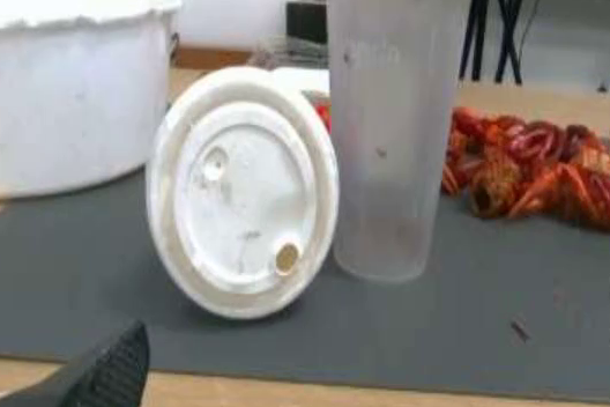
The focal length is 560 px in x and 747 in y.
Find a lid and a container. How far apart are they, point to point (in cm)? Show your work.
Lid: at (240, 175), depth ~ 26.0 cm
Container: at (17, 88), depth ~ 35.4 cm
Difference in the image plane ~ 16.6 cm
Depth difference = 35.4 - 26.0 = 9.4 cm
Total distance = sqrt(difference in the image plane**2 + depth difference**2) = sqrt(16.6**2 + 9.4**2) = 19.1 cm
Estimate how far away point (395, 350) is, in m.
0.275
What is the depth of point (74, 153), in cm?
39.3
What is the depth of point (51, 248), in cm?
34.0
